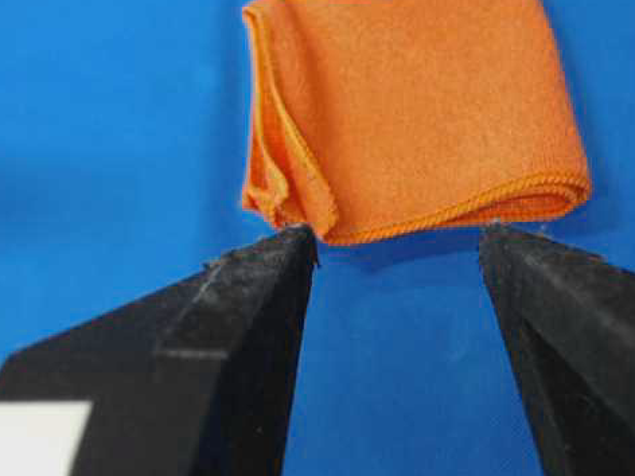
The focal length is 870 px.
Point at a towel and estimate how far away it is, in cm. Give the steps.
Position in the image: (411, 105)
Opposite edges: (251, 125), (565, 86)
Size in the image = √((565 - 251)² + (125 - 86)²) = 316 px
Physical size ≈ 13.8 cm
Depth = focal length · physical size / size in the image = 870 · 13.8 / 316 = 38.0 cm
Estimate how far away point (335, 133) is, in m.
0.376
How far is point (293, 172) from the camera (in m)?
0.357
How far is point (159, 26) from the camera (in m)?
0.462
